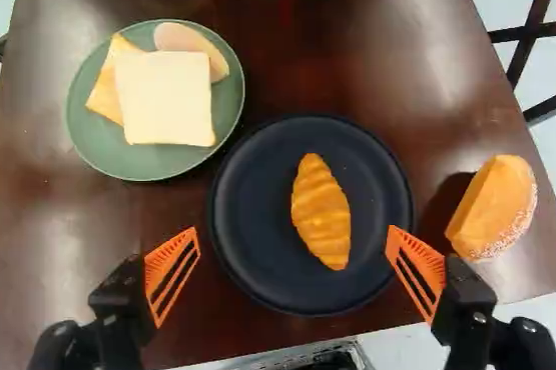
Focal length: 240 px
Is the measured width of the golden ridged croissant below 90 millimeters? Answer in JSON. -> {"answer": true}
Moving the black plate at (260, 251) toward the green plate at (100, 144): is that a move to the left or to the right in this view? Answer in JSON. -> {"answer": "left"}
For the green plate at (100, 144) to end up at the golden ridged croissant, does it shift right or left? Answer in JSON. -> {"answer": "right"}
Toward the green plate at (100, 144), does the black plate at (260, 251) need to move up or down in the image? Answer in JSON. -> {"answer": "up"}
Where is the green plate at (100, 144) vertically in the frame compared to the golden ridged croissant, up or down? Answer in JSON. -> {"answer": "up"}
